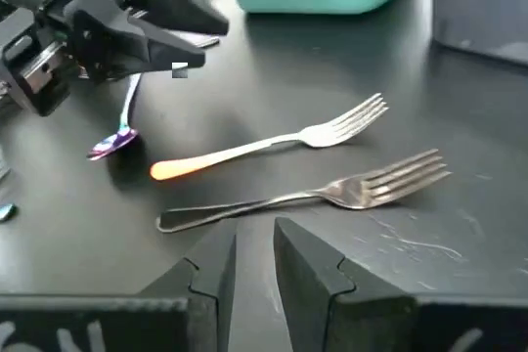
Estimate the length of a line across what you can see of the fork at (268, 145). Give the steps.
True span ≈ 17.0 cm
Edge pixels: (162, 179), (387, 109)
Apparent span = √((387 − 162)² + (179 − 109)²) = 236 px
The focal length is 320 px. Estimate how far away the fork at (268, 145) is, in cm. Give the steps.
Depth = focal length × true span ÷ apparent span = 320 × 17.0 ÷ 236 = 23.1 cm
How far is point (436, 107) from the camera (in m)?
0.210
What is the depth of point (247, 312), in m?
0.165
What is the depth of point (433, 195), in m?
0.173
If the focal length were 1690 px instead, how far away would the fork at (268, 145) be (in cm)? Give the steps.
Depth = focal length × true span ÷ apparent span = 1690 × 17.0 ÷ 236 = 121.7 cm
